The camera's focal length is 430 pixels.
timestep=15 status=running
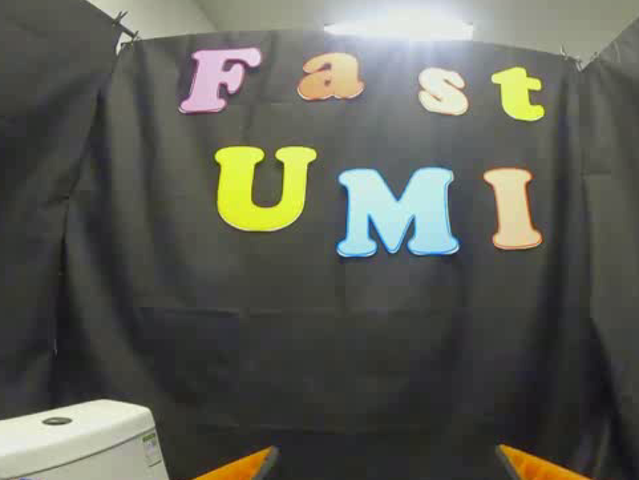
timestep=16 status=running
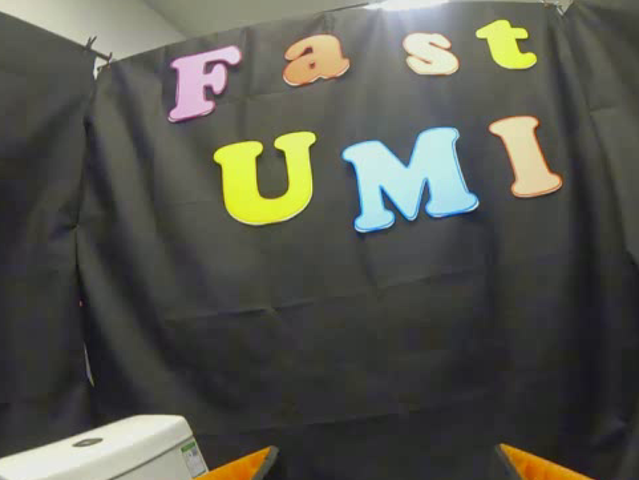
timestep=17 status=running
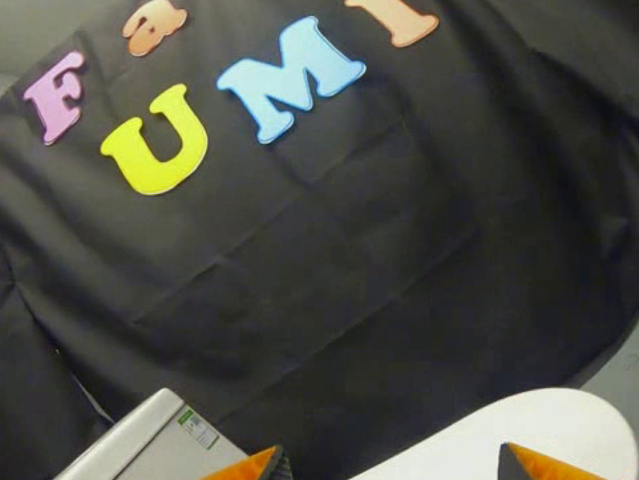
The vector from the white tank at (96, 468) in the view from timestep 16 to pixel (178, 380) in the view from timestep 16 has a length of 0.8 metres.
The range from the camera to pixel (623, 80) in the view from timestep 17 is 0.7 metres.
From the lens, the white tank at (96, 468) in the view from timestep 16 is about 0.4 metres away.
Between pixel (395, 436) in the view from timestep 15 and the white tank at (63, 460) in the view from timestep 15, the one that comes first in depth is the white tank at (63, 460) in the view from timestep 15.
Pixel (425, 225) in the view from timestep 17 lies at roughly 1.0 metres from the camera.
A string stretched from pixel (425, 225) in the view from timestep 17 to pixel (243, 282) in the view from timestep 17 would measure 0.5 metres.
